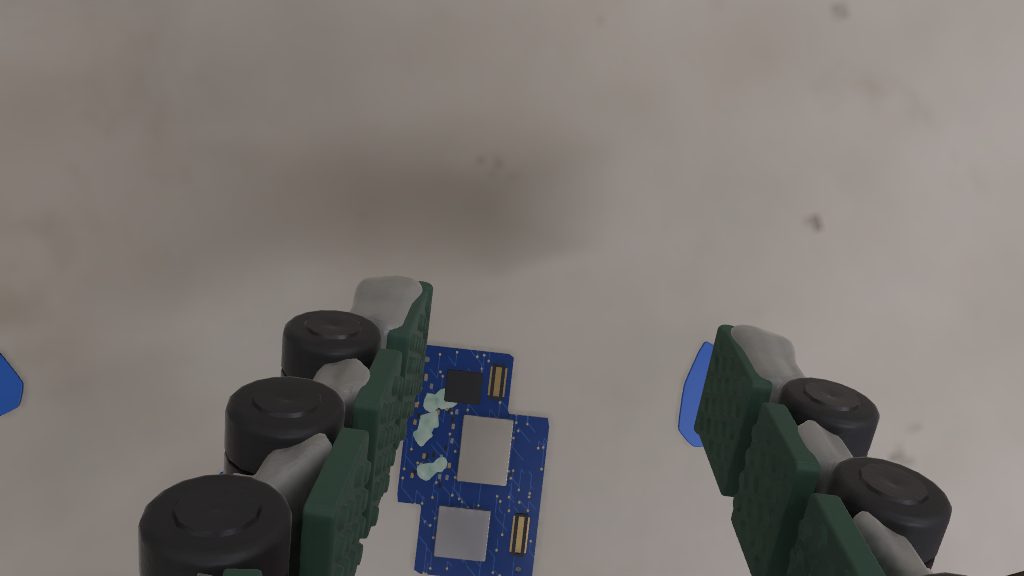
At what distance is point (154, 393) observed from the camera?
0.803 feet

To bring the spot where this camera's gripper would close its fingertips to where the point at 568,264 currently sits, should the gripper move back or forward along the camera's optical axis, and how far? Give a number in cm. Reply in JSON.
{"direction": "forward", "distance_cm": 9.8}

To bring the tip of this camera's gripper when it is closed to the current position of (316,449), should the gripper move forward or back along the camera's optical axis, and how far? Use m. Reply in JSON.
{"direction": "back", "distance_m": 0.044}

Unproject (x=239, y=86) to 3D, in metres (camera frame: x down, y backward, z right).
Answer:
(-0.056, -0.243, -0.075)

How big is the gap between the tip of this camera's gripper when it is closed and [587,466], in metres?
0.105

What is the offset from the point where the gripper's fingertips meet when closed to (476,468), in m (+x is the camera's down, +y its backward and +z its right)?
(0.031, -0.096, -0.020)

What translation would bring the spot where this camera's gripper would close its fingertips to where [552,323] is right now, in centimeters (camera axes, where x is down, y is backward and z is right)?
(-0.9, -9.8, 0.2)

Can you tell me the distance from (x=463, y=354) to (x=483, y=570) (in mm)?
61

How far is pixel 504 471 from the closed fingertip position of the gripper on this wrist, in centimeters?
10.2

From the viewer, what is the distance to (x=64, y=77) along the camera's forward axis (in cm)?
24.2

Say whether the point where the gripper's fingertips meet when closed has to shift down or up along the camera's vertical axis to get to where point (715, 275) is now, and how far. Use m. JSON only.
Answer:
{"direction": "up", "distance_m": 0.023}

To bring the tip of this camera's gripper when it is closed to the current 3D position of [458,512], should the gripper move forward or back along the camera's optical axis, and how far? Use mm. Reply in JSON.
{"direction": "forward", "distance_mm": 97}

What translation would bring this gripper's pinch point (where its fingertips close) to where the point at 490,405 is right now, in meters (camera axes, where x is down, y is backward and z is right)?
(0.013, -0.098, -0.016)

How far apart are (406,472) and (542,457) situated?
3.8 cm

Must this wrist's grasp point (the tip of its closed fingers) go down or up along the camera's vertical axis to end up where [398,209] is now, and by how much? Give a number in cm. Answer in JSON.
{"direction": "up", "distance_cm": 4.1}

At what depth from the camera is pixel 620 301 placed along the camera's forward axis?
0.809 ft

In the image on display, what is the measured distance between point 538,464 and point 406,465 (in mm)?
37

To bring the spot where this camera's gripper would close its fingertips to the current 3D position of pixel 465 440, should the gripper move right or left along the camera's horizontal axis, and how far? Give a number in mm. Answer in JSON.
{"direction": "left", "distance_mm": 23}

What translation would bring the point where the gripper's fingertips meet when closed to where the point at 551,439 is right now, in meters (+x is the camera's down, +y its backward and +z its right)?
(0.023, -0.099, 0.001)

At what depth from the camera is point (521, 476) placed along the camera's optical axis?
0.246 m
